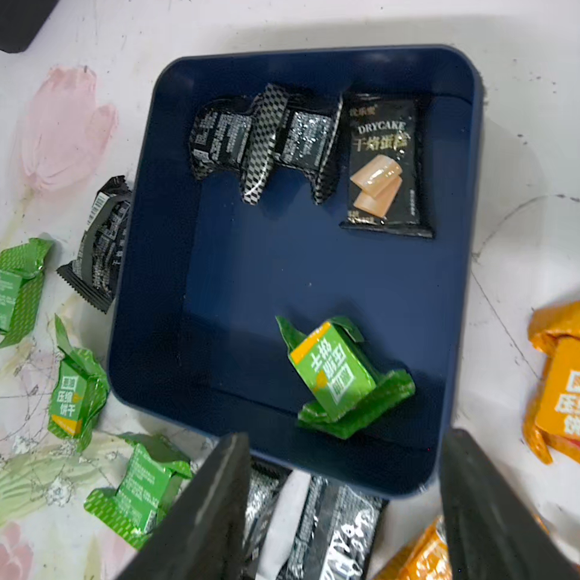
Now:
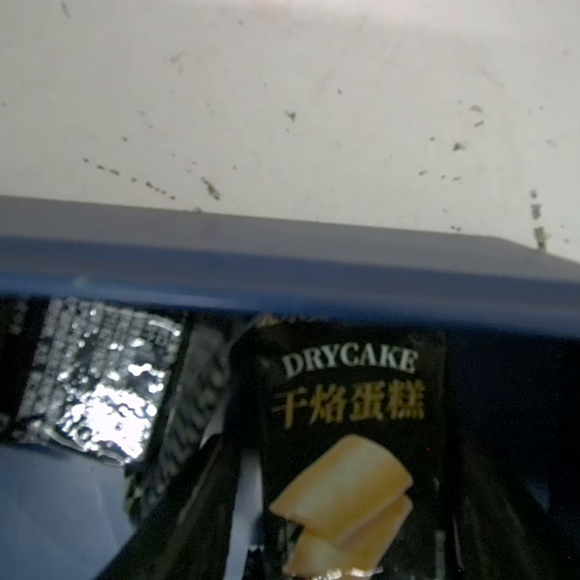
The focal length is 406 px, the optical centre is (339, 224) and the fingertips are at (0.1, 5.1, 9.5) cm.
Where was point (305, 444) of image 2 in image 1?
[364, 157]
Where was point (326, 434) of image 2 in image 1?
[372, 154]
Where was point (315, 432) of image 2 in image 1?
[368, 153]
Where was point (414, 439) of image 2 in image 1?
[402, 155]
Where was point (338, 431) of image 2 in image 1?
[376, 153]
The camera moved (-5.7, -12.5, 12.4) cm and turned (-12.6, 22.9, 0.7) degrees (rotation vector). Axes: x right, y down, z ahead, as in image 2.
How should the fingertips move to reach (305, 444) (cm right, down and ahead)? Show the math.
In image 1: (364, 157)
Lens distortion: small
Without the rotation = (364, 157) rotated by (12.6, -22.9, -0.7) degrees = (190, 52)
Parallax in y = 52 - 444 = -392 px
Pixels from centre = 52 - 224 = -172 px
Depth = (focal length * move down - pixels from centre * move ahead) / parallax = (406 * (-12.5) - (-172) * 12.4) / (-392) = (-5075 - (-2132.8)) / (-392) = -2942.2 / (-392) = 7.5 cm
Right of the camera ~ -0.6 cm
Down from the camera ~ 3.8 cm
From the fingertips = (right, down, depth) - fingertips = (-0.6, 3.8, 7.5) - (0.1, 5.1, 9.5) = (-0.7, -1.3, -2.0) cm
Between the fingers? no
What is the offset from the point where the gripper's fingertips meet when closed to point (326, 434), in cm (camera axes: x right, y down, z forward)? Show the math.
In image 1: (372, 154)
Lens distortion: small
Without the rotation = (372, 154) rotated by (12.6, -22.9, -0.7) degrees = (199, 50)
Parallax in y = 50 - 434 = -384 px
Pixels from centre = 50 - 224 = -174 px
Depth = (focal length * move down - pixels from centre * move ahead) / parallax = (406 * (-12.5) - (-174) * 12.4) / (-384) = (-5075 - (-2157.6)) / (-384) = -2917.4 / (-384) = 7.6 cm
Right of the camera ~ -0.2 cm
Down from the camera ~ 3.7 cm
From the fingertips = (right, down, depth) - fingertips = (-0.2, 3.7, 7.6) - (0.1, 5.1, 9.5) = (-0.3, -1.4, -1.9) cm
Between the fingers? no
